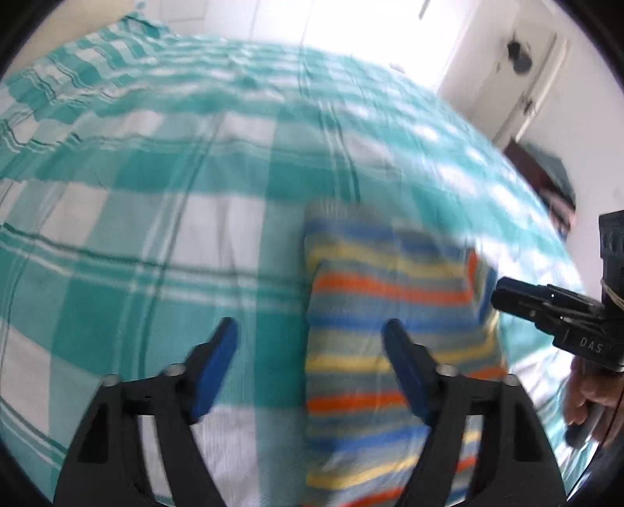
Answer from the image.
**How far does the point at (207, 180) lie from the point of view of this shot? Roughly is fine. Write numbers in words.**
twenty-two centimetres

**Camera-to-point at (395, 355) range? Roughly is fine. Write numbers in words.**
nine centimetres

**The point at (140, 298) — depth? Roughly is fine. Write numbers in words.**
fourteen centimetres

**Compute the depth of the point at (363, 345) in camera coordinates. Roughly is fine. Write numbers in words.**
fifteen centimetres

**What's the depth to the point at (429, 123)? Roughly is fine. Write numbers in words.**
fifty-two centimetres

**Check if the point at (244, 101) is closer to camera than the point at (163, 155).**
no

